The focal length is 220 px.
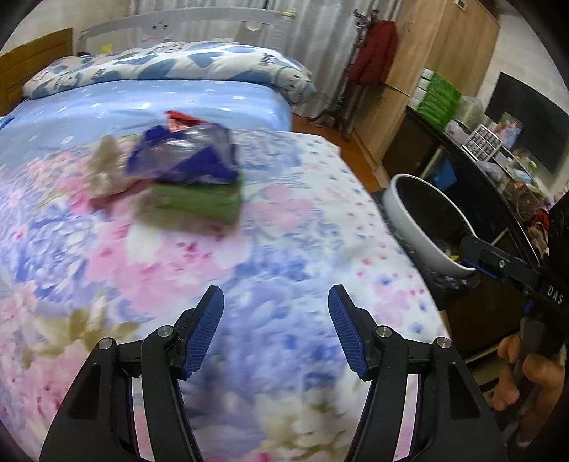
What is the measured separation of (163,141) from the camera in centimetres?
14.7

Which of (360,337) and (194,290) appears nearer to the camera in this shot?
(360,337)

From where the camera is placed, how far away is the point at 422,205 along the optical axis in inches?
13.91

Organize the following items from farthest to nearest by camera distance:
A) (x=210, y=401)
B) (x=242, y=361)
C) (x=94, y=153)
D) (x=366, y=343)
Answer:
(x=94, y=153)
(x=242, y=361)
(x=210, y=401)
(x=366, y=343)

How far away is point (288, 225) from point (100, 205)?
0.683ft

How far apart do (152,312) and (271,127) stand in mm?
454

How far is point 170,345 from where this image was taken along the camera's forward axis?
0.069 meters

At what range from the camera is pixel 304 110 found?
6.880ft

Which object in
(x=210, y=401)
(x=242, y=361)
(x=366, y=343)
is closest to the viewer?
(x=366, y=343)

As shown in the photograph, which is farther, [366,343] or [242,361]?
[242,361]

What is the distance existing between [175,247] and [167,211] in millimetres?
45

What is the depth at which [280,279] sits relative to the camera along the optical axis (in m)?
0.182

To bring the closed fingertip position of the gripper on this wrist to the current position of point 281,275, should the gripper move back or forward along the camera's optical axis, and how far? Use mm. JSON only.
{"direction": "forward", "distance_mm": 54}

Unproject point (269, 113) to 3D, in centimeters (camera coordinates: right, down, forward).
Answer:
(-1.2, -31.1, 51.0)

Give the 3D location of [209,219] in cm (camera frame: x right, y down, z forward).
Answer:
(-6.2, -1.4, 20.5)

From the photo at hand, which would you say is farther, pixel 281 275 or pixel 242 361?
pixel 281 275

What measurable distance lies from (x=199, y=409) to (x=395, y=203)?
0.306 m

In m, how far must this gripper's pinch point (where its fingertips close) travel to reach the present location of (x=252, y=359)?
0.056

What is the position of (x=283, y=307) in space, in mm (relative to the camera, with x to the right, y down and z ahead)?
(8, 59, 166)

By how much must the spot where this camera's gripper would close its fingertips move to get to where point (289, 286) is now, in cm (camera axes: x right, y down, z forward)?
(1.3, 1.0, 4.9)

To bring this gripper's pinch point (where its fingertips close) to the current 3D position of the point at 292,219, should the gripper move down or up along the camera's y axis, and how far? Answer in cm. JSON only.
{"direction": "up", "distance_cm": 4.9}

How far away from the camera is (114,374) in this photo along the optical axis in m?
0.049

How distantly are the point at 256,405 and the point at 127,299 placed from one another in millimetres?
123

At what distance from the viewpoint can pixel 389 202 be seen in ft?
0.904

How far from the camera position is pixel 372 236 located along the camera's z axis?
243 mm

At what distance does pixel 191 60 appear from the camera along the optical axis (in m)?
0.667

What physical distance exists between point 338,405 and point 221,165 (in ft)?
0.673
